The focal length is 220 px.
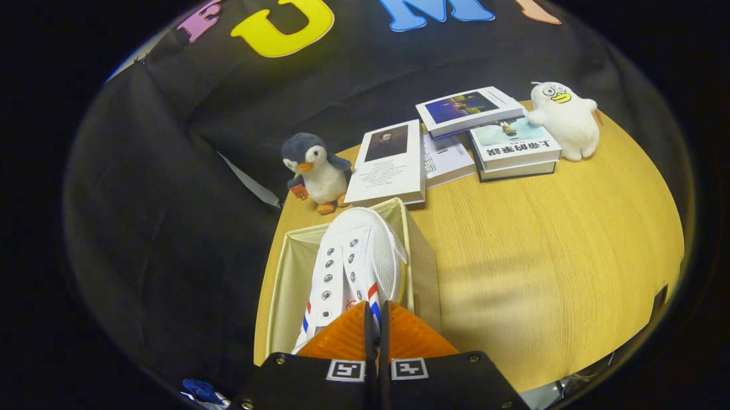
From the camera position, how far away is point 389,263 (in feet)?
0.50

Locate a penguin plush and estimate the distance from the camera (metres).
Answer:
(314,168), 0.477 metres

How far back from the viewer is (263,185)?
103.9cm

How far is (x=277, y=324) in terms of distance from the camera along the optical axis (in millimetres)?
232

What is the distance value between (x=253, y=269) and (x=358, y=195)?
766mm

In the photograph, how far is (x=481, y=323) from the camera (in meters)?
0.24

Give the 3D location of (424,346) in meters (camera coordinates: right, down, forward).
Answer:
(0.027, 0.076, 0.077)

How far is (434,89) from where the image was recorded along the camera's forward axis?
597 millimetres

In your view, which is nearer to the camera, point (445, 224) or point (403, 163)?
point (445, 224)

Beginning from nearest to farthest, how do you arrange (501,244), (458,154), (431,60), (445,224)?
(501,244) → (445,224) → (458,154) → (431,60)

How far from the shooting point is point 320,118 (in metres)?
0.73

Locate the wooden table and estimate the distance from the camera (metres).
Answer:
(543, 256), 0.247 metres

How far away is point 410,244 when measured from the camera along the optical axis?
8.32 inches

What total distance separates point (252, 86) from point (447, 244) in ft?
2.77

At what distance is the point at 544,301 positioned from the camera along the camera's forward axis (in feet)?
0.67

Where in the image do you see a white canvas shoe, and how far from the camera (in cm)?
[354,262], 15.8 cm

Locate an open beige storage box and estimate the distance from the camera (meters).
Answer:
(286,262), 0.300 meters

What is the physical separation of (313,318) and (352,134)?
2.500 feet

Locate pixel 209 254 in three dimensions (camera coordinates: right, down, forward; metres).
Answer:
(-0.662, 0.223, 0.721)

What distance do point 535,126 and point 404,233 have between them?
40.3 centimetres

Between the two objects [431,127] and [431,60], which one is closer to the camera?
[431,127]

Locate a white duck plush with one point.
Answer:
[566,119]
